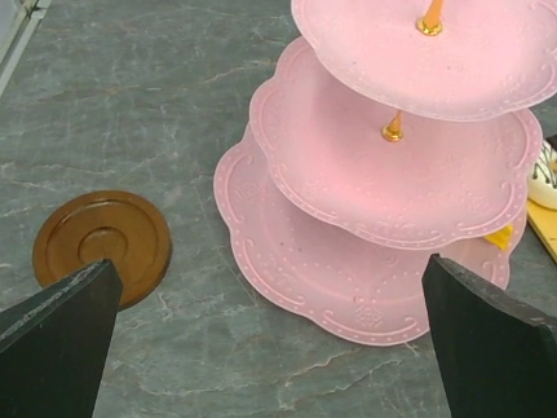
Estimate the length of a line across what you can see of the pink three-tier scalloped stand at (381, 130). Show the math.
Actual size ≈ 19.5 cm
Edges: (257, 91), (526, 176)
Size in the image = √((526 - 257)² + (176 - 91)²) = 282 px
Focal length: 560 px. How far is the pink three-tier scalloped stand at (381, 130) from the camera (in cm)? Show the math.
Depth = focal length · actual size / size in the image = 560 · 19.5 / 282 = 38.7 cm
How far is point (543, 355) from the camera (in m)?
0.085
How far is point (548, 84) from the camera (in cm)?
28.7
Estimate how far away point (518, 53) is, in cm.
30.8
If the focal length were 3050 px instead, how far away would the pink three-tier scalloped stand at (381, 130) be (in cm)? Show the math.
Depth = focal length · actual size / size in the image = 3050 · 19.5 / 282 = 210.9 cm
